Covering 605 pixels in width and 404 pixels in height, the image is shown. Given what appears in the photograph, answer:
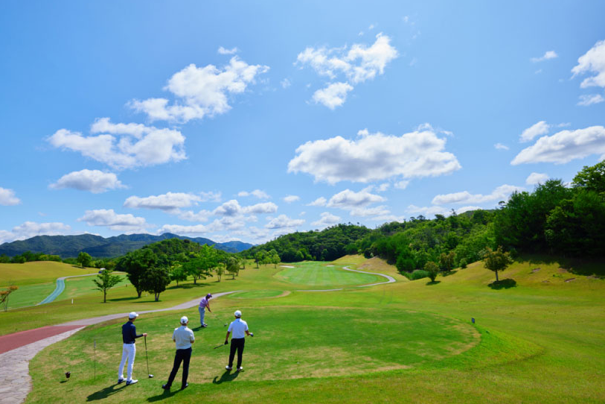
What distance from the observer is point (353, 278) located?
76.2 meters

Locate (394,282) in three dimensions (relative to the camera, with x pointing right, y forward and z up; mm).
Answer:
(21277, 68558, -19170)

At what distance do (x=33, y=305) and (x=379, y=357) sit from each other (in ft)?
176

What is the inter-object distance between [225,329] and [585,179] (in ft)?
217

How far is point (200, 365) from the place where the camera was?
11415mm

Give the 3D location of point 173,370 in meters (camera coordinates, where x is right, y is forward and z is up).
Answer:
(-4.29, 9.16, -5.59)

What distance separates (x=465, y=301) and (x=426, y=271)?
2779cm

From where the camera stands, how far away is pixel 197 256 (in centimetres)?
5965

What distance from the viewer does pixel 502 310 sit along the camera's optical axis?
29877mm

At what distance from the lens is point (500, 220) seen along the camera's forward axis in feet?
193

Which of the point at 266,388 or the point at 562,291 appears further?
the point at 562,291

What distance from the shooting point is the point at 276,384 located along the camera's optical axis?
30.6ft

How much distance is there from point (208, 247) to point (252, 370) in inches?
2160

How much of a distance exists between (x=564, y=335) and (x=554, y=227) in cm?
3789

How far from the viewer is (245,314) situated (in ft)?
71.3

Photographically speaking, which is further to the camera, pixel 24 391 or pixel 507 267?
pixel 507 267

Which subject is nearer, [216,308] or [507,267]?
[216,308]

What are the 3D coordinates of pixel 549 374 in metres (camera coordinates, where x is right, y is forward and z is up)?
(9.15, 10.97, -6.47)

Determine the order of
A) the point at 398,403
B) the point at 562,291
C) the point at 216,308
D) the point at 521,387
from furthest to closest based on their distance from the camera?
the point at 562,291, the point at 216,308, the point at 521,387, the point at 398,403

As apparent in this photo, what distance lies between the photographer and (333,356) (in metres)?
12.3

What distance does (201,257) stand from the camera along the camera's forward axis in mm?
59005

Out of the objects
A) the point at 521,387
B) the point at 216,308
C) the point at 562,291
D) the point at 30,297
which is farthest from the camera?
the point at 30,297

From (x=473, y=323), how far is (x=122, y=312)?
29454 mm
